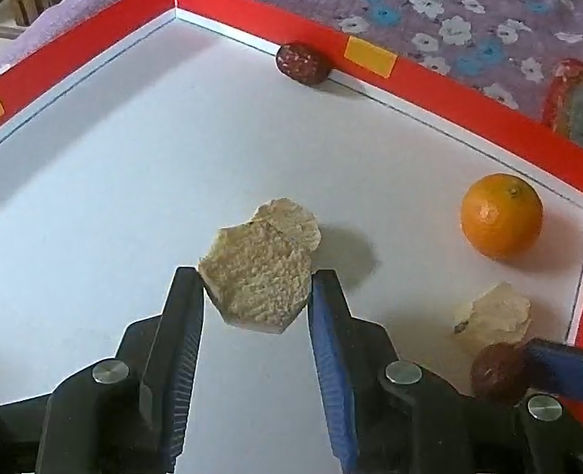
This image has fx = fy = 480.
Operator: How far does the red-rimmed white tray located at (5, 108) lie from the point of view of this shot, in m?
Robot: It's about 0.188m away.
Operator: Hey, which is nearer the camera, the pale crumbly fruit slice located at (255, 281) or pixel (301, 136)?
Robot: Pretty sure it's the pale crumbly fruit slice located at (255, 281).
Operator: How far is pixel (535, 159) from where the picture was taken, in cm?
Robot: 20.0cm from the camera.
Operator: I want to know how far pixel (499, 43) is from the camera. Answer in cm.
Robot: The depth is 27.4cm.
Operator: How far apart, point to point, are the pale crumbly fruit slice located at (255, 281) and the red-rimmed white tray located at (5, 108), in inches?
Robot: That's roughly 6.3in.
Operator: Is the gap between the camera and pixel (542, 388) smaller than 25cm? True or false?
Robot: true
